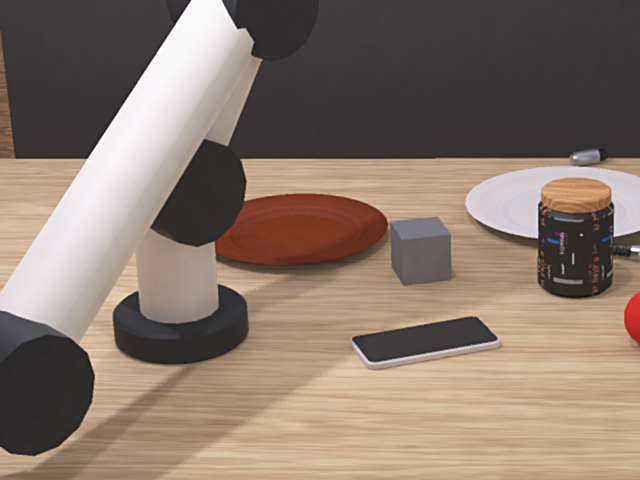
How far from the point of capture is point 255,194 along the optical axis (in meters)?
2.247

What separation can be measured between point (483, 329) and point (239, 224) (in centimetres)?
42.7

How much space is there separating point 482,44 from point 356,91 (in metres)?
0.197

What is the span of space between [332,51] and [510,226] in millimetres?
547

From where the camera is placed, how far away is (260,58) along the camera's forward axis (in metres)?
1.748

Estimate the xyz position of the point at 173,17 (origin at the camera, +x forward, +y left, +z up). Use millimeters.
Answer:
(1804, 153, 232)

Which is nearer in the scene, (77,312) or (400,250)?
(77,312)

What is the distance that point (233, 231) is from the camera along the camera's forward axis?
2.111 m

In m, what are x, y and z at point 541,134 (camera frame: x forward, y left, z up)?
(2.522, -0.323, 0.154)

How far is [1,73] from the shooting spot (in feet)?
17.766

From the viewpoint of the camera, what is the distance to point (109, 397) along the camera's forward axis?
1.732m

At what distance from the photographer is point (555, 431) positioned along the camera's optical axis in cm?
162.9

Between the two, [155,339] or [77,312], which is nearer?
[77,312]

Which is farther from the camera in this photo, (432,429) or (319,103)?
(319,103)

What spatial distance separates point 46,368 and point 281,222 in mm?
710

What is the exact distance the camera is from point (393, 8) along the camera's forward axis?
2476 millimetres

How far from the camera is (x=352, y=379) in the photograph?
1746mm
